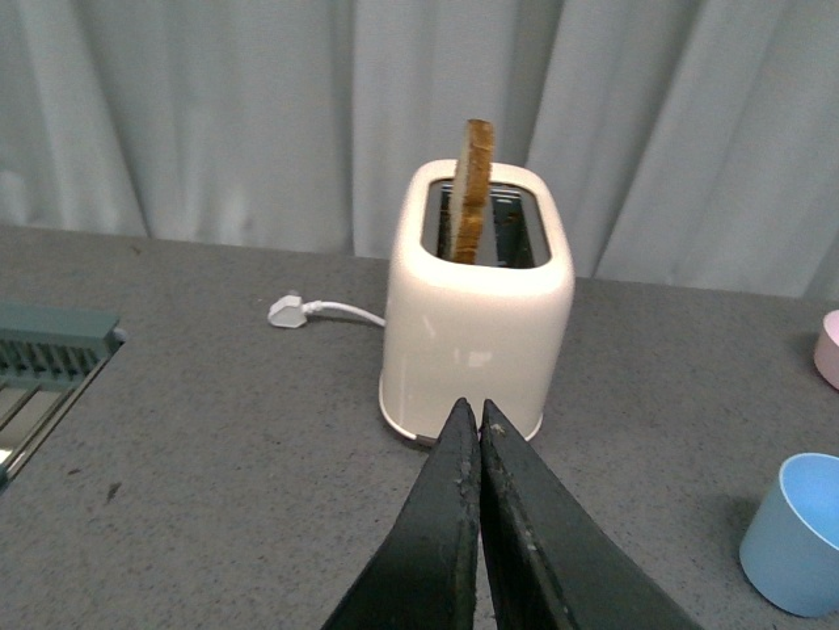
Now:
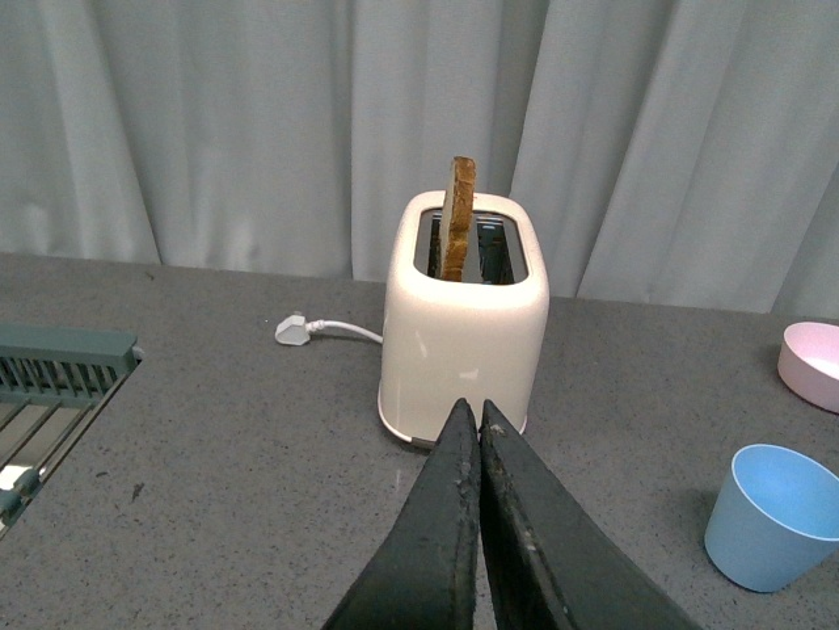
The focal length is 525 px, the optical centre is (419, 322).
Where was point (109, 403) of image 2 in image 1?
[86, 391]
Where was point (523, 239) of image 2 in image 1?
[544, 216]
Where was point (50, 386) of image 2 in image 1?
[27, 368]
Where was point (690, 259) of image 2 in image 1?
[719, 238]
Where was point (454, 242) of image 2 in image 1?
[467, 218]
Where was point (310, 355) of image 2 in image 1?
[305, 338]
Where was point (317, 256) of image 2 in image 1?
[316, 230]
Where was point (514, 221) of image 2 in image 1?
[533, 194]
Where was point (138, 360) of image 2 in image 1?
[120, 342]
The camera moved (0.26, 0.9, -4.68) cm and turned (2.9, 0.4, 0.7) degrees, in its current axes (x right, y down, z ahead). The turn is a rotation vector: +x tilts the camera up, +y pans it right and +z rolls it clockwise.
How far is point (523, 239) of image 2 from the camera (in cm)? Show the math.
Same point in image 1: (544, 216)
Lens distortion: small
Corrected for the turn = (544, 216) rotated by (-2.9, -0.4, -0.7) degrees = (538, 242)
Shift in x = 538 - 523 = 15 px
Pixels from centre = 538 - 419 = 119 px
Depth = (focal length · move right - pixels from centre · move ahead) / shift = (525 · 0.26 - 119 · (-4.68)) / 15 = (136.5 - (-556.92)) / 15 = 693.42 / 15 = 46.2 cm
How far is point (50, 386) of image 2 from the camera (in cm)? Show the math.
Same point in image 1: (27, 368)
Lens distortion: small
Corrected for the turn = (27, 368) rotated by (-2.9, -0.4, -0.7) degrees = (20, 400)
Shift in x = 20 - 50 = -30 px
Pixels from centre = 20 - 419 = -399 px
Depth = (focal length · move right - pixels from centre · move ahead) / shift = (525 · 0.26 - (-399) · (-4.68)) / (-30) = (136.5 - 1867.32) / (-30) = -1730.82 / (-30) = 57.7 cm
